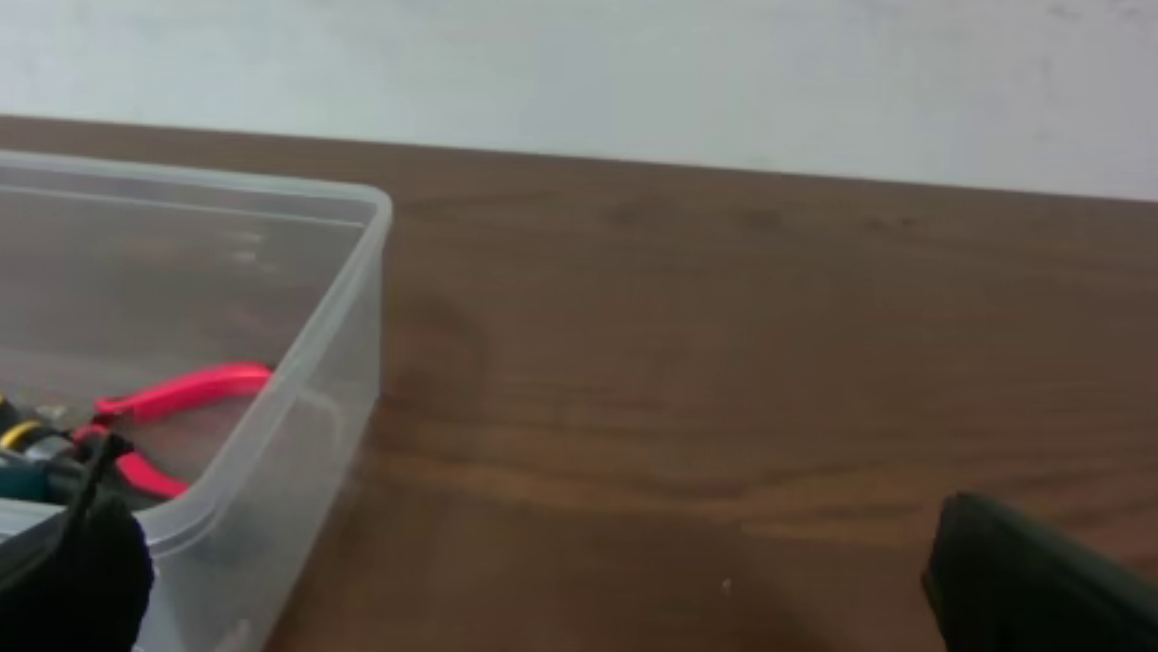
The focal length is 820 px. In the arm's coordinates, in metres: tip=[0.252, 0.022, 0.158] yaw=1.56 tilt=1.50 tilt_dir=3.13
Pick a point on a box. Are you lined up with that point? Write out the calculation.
Box: at (69, 279)
Where the gripper would land, going straight down: below the picture
Offset right in the picture ≈ -0.211 m
Offset up in the picture ≈ 0.251 m
Picture right, in the arm's axes = (cos(yaw), sin(yaw)) = (cos(1.56), sin(1.56)) = (0.011, 1.000)
Picture up, in the arm's axes = (-sin(yaw), cos(yaw)) = (-1.000, 0.011)
Move = offset right × picture right + offset up × picture up = -0.211 × (0.011, 1.000) + 0.251 × (-1.000, 0.011) = (-0.253, -0.208) m
Target = tip + move = (0.252, 0.022) + (-0.253, -0.208) = (-0.001, -0.186) m
Distance to move = √((-0.253)² + (-0.208)²) = 0.328 m
Lined up (within 0.02 m)? 0.328 ≥ 0.02, so no
